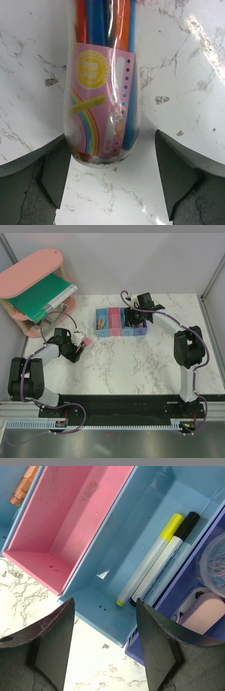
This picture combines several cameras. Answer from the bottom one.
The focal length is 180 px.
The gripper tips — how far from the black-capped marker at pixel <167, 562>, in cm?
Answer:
Close to 9.7 cm.
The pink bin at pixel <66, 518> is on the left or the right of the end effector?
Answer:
Left, no doubt.
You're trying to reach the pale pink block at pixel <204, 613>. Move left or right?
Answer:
From what I can see, right.
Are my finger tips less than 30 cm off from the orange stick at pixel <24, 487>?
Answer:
yes
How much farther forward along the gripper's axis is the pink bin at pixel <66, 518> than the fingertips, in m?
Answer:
About 0.133 m.
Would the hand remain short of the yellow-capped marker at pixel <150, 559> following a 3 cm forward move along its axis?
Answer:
yes
